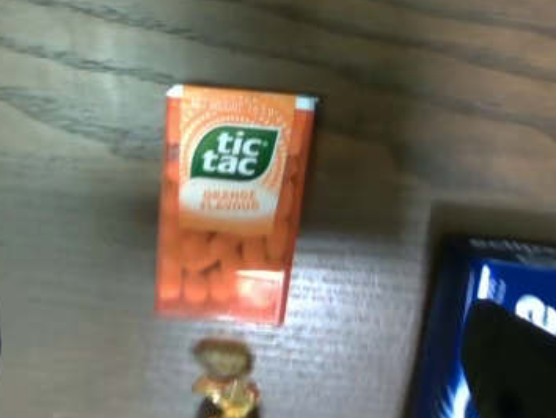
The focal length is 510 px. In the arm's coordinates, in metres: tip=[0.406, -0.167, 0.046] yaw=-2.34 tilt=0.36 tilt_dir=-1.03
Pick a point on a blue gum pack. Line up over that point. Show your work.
Blue gum pack: pixel (547, 286)
Spot straight below the gripper: (214, 254)
Gap right in the picture ≈ 0.084 m
Gap up in the picture ≈ -0.003 m
Picture right, in the arm's axes = (cos(yaw), sin(yaw)) = (cos(-2.34), sin(-2.34)) = (-0.696, -0.718)
Picture up, in the arm's axes = (-sin(yaw), cos(yaw)) = (0.718, -0.696)
Move = gap right * picture right + gap up * picture up = 0.084 * (-0.696, -0.718) + (-0.003) * (0.718, -0.696) = (-0.061, -0.058) m
Goal = tip + move = (0.406, -0.167) + (-0.061, -0.058) = (0.345, -0.225) m
Length of the move = sqrt((-0.061)^2 + (-0.058)^2) = 0.084 m
Already lined up (within 0.02 m)? 0.084 >= 0.02, so no
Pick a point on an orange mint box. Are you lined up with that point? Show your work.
Orange mint box: pixel (239, 203)
Spot straight below the gripper: (214, 254)
Gap right in the picture ≈ 0.007 m
Gap up in the picture ≈ 0.015 m
Picture right, in the arm's axes = (cos(yaw), sin(yaw)) = (cos(-2.34), sin(-2.34)) = (-0.696, -0.718)
Picture up, in the arm's axes = (-sin(yaw), cos(yaw)) = (0.718, -0.696)
Move = gap right * picture right + gap up * picture up = 0.007 * (-0.696, -0.718) + 0.015 * (0.718, -0.696) = (0.006, -0.015) m
Goal = tip + move = (0.406, -0.167) + (0.006, -0.015) = (0.412, -0.182) m
Length of the move = sqrt(0.006^2 + (-0.015)^2) = 0.016 m
Lined up (within 0.02 m)? 0.016 < 0.02, so yes
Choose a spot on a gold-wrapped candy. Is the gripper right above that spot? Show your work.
Gold-wrapped candy: pixel (226, 388)
Spot straight below the gripper: (214, 254)
Gap right in the picture ≈ 0.004 m
Gap up in the picture ≈ -0.043 m
Picture right, in the arm's axes = (cos(yaw), sin(yaw)) = (cos(-2.34), sin(-2.34)) = (-0.696, -0.718)
Picture up, in the arm's axes = (-sin(yaw), cos(yaw)) = (0.718, -0.696)
Move = gap right * picture right + gap up * picture up = 0.004 * (-0.696, -0.718) + (-0.043) * (0.718, -0.696) = (-0.034, 0.027) m
Goal = tip + move = (0.406, -0.167) + (-0.034, 0.027) = (0.372, -0.140) m
Length of the move = sqrt((-0.034)^2 + 0.027^2) = 0.043 m
Lined up (within 0.02 m)? 0.043 >= 0.02, so no
